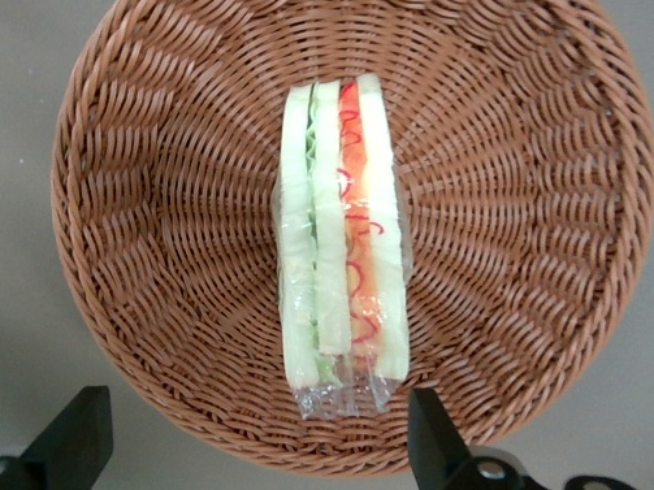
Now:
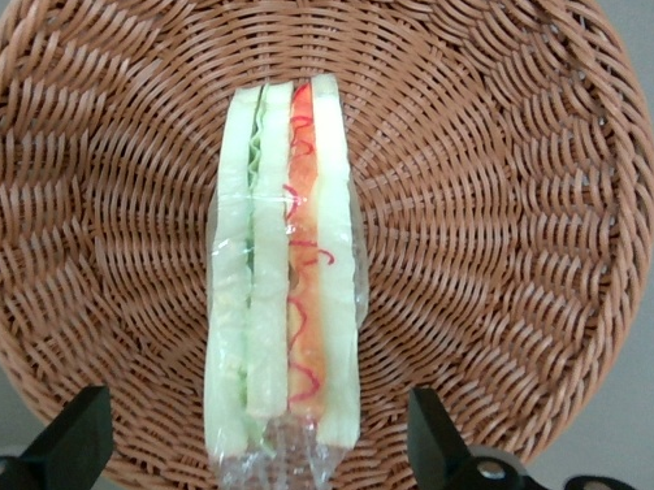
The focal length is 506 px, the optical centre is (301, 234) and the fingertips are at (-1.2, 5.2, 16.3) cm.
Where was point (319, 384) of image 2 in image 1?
[377, 328]
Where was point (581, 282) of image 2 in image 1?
[591, 252]
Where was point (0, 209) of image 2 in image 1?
[89, 193]
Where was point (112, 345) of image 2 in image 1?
[177, 312]
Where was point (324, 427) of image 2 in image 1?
[382, 362]
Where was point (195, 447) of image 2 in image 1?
[251, 401]
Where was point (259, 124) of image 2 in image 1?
[313, 117]
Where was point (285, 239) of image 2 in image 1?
[342, 214]
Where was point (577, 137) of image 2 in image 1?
[587, 126]
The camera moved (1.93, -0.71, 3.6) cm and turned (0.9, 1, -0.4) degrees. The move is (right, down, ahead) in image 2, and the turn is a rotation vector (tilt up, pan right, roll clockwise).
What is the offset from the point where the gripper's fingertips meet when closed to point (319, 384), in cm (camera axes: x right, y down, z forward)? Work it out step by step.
Match in image 1: (377, 328)
Lens distortion: small
Corrected for the turn = (377, 328) rotated by (-0.9, -1, 0.4) degrees = (368, 337)
Parallax in x = 368 - 319 = 49 px
Pixels from centre = 368 - 301 = 67 px
Depth = (focal length * move right - pixels from centre * move ahead) / parallax = (506 * 1.93 - 67 * 3.6) / 49 = (976.58 - 241.2) / 49 = 735.38 / 49 = 15.0 cm
Right of the camera = (x - centre x) * depth / focal length = (319 - 301) * 15.0 / 506 = 0.5 cm
Down from the camera = (y - centre y) * depth / focal length = (384 - 234) * 15.0 / 506 = 4.4 cm
From the fingertips = (right, down, depth) - fingertips = (0.5, 4.4, 15.0) - (-1.2, 5.2, 16.3) = (1.7, -0.8, -1.3) cm
Between the fingers? yes
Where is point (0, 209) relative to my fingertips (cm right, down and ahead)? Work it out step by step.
Match in image 1: (89, 193)
Lens distortion: small
Corrected for the turn = (89, 193) rotated by (-0.9, -1, 0.4) degrees = (79, 199)
Parallax in x = 79 - 0 = 79 px
Pixels from centre = 79 - 301 = -222 px
Depth = (focal length * move right - pixels from centre * move ahead) / parallax = (506 * 1.93 - (-222) * 3.6) / 79 = (976.58 - (-799.2)) / 79 = 1775.78 / 79 = 22.5 cm
Right of the camera = (x - centre x) * depth / focal length = (0 - 301) * 22.5 / 506 = -13.4 cm
Down from the camera = (y - centre y) * depth / focal length = (209 - 234) * 22.5 / 506 = -1.1 cm
From the fingertips = (right, down, depth) - fingertips = (-13.4, -1.1, 22.5) - (-1.2, 5.2, 16.3) = (-12.2, -6.3, 6.2) cm
Between the fingers? no
